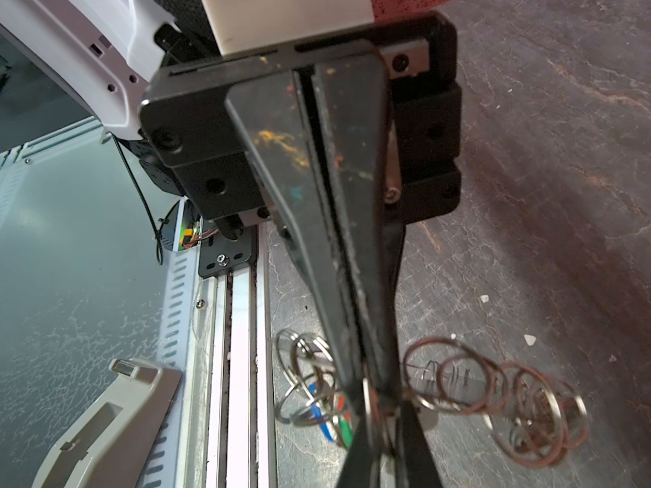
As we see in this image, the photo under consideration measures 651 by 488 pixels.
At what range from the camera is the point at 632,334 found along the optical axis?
0.247 metres

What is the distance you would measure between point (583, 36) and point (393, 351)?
0.531 meters

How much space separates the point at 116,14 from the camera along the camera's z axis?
0.773 ft

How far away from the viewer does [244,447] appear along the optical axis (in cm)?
33.8

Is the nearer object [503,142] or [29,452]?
[503,142]

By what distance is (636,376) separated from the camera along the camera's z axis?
0.772ft

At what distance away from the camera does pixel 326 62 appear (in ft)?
0.337

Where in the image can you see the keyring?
(534, 412)

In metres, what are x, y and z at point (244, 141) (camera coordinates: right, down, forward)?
(-0.020, -0.025, 0.096)

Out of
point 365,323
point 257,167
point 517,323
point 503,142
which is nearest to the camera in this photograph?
point 365,323

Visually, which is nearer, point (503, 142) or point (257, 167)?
point (257, 167)

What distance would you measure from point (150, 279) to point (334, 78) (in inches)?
17.54

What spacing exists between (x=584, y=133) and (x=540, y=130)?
4.4 cm

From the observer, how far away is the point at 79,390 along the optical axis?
438 mm

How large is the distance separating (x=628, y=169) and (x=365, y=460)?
0.383 meters

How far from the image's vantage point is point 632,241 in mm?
274

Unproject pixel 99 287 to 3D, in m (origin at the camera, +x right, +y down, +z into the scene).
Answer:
(-0.280, 0.050, 0.507)

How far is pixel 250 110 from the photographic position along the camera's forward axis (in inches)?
3.89

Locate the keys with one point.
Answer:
(329, 418)
